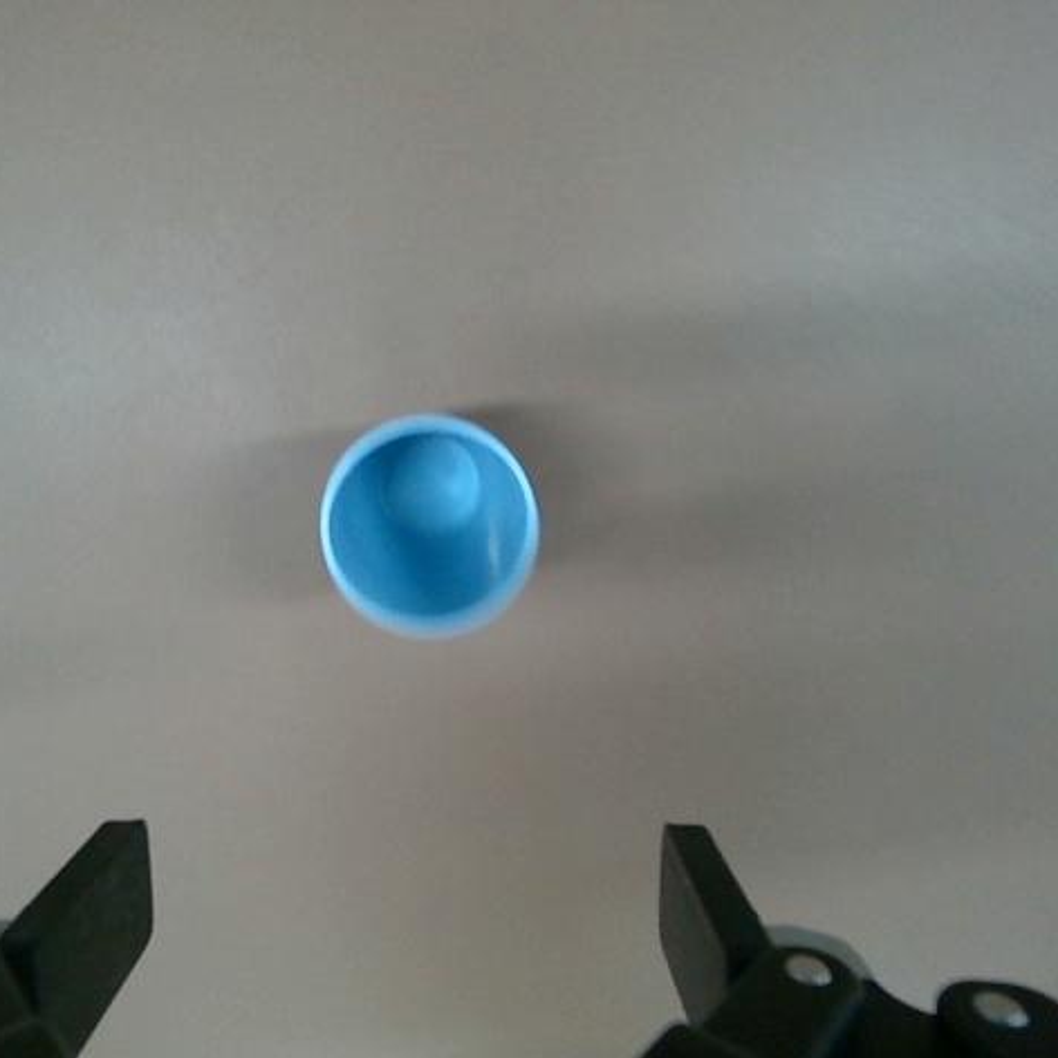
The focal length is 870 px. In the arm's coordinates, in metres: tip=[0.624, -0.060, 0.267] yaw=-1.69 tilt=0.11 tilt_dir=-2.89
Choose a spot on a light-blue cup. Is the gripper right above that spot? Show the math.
Light-blue cup: pixel (431, 505)
Spot straight below the gripper: (416, 578)
Gap right in the image ~ 0.008 m
Gap up in the image ~ 0.036 m
Image right, in the arm's axes = (cos(yaw), sin(yaw)) = (cos(-1.69), sin(-1.69)) = (-0.119, -0.993)
Image up, in the arm's axes = (-sin(yaw), cos(yaw)) = (0.993, -0.119)
Move = gap right * image right + gap up * image up = 0.008 * (-0.119, -0.993) + 0.036 * (0.993, -0.119) = (0.035, -0.012) m
Target = tip + move = (0.624, -0.060) + (0.035, -0.012) = (0.659, -0.072) m
Distance to move = sqrt(0.035**2 + (-0.012)**2) = 0.037 m
Lined up (within 0.02 m)? 0.037 >= 0.02, so no
